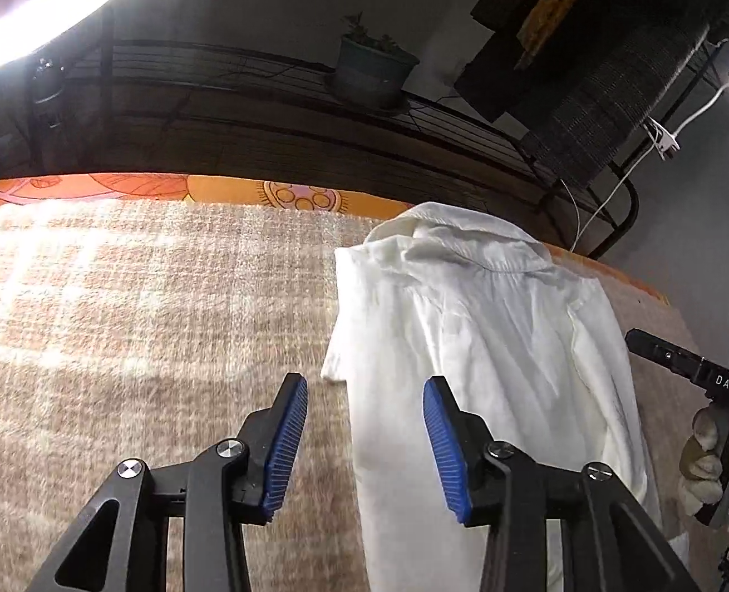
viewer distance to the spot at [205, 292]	15.5 centimeters
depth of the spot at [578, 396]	20.6 centimeters
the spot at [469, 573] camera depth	11.0 centimeters
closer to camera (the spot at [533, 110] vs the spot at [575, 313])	the spot at [575, 313]
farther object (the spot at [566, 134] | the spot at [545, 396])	the spot at [566, 134]
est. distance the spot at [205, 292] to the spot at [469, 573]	18.0 centimeters
